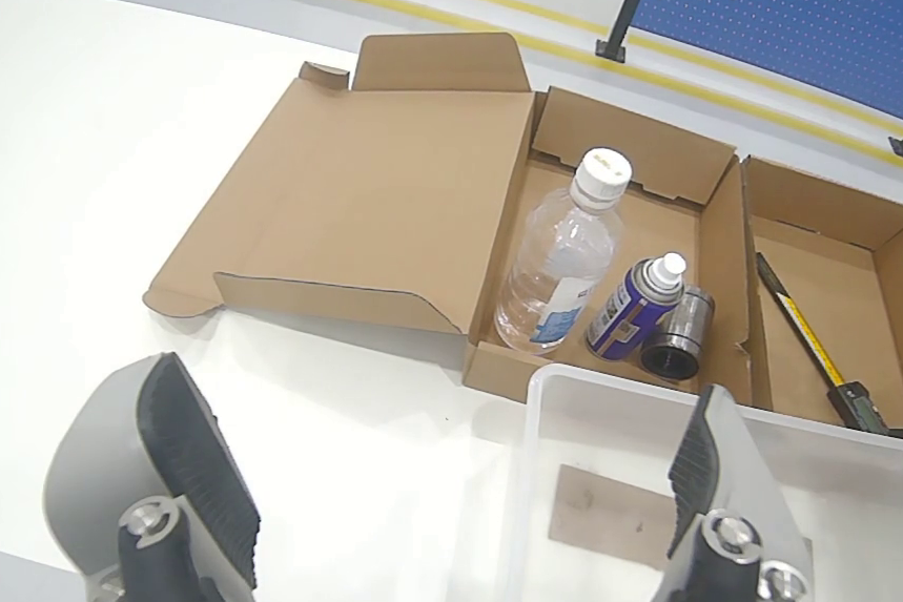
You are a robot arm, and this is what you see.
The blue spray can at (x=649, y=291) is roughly 3.9cm across.
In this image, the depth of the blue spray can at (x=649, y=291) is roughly 36.4cm.
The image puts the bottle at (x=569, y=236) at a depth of 31.9cm.
